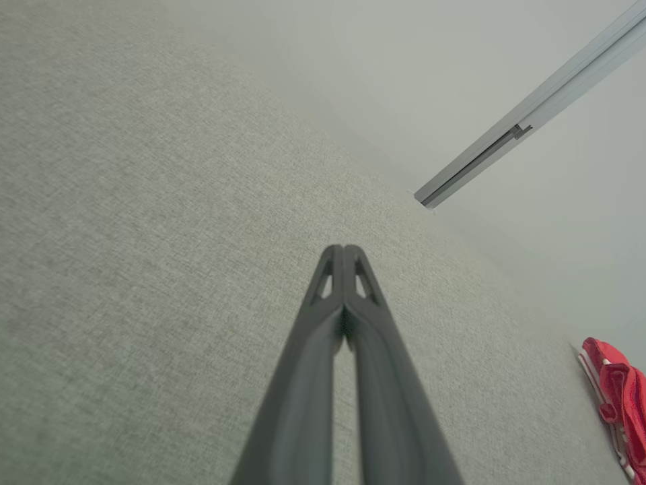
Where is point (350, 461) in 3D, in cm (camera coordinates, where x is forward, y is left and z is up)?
(17.7, -1.5, -11.8)

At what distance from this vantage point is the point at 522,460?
0.250 meters

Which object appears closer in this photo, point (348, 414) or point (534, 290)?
point (348, 414)

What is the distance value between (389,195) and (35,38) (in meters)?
0.334

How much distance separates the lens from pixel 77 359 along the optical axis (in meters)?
0.142

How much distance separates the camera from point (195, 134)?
0.820 ft

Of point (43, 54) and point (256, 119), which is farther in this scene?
point (256, 119)

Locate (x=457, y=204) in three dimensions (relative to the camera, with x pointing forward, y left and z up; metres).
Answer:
(0.752, -0.319, 0.090)

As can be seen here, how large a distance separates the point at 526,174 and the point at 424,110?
0.861 ft

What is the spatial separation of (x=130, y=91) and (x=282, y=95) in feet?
0.600

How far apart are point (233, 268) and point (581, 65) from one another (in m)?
0.680

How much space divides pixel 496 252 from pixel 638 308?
0.417 m

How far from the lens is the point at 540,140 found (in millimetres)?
615

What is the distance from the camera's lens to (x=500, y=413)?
0.265m

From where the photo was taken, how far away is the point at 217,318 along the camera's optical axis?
181 mm

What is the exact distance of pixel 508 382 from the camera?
0.970 feet

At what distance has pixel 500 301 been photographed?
391mm

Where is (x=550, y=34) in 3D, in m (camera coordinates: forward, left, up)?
(0.502, -0.383, 0.353)

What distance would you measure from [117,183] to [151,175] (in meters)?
0.020

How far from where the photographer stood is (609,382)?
38.5 centimetres

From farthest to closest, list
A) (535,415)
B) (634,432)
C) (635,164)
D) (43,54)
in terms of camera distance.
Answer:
(635,164) > (634,432) > (535,415) > (43,54)

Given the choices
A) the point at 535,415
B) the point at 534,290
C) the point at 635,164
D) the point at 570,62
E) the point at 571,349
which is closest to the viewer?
the point at 535,415

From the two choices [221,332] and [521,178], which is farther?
[521,178]
